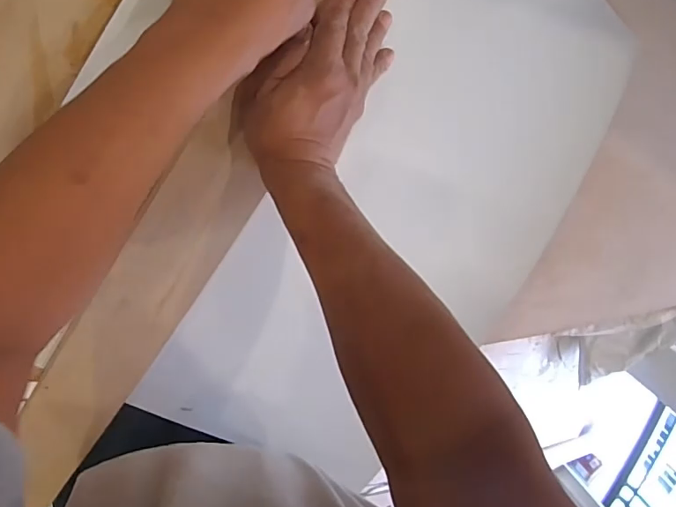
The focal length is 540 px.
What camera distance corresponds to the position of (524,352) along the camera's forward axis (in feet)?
6.478

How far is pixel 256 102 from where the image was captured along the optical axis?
1.263ft

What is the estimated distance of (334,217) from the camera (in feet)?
1.159

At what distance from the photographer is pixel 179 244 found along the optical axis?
41.8cm

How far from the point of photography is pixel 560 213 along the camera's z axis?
592mm

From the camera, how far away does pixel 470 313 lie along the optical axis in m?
0.600

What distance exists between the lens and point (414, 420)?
28.7 cm

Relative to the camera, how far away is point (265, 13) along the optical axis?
30.5 centimetres

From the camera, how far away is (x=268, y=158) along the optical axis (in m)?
0.383

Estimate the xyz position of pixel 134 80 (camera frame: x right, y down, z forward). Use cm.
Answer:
(-10.5, -9.3, 26.3)

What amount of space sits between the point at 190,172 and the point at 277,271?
137 mm

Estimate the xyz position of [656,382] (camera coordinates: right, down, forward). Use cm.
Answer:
(156.8, 58.4, 220.0)

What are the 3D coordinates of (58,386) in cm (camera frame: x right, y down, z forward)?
(-24.1, 12.2, 42.2)
